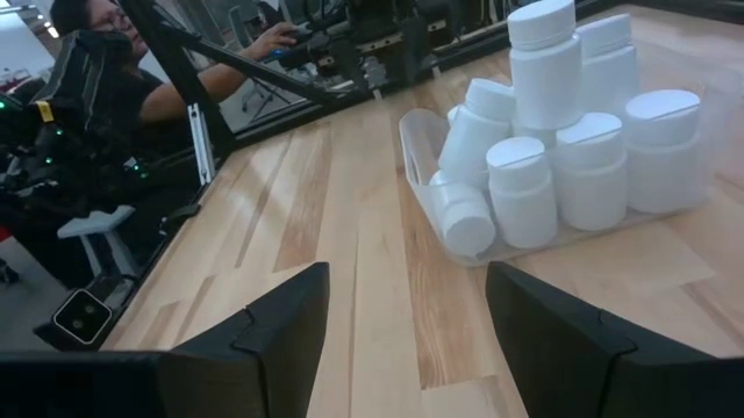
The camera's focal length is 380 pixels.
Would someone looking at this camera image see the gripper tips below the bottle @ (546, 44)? Yes
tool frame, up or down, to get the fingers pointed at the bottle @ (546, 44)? Up
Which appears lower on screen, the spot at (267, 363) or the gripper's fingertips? The spot at (267, 363)
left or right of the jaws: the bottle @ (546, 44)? Right
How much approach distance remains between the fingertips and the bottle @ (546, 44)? Roughly 13.7 cm
